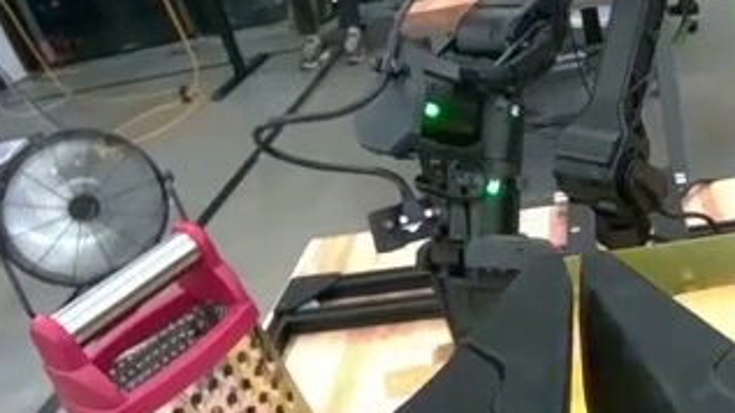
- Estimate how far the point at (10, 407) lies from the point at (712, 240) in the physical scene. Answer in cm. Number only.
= 239
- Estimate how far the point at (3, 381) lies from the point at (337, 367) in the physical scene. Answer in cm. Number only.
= 224
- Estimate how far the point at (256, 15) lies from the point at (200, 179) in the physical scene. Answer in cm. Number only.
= 179
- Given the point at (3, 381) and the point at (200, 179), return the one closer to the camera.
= point at (3, 381)
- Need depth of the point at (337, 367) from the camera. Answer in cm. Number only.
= 76
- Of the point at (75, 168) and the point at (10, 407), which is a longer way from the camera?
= point at (75, 168)
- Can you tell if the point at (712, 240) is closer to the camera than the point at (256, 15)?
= yes
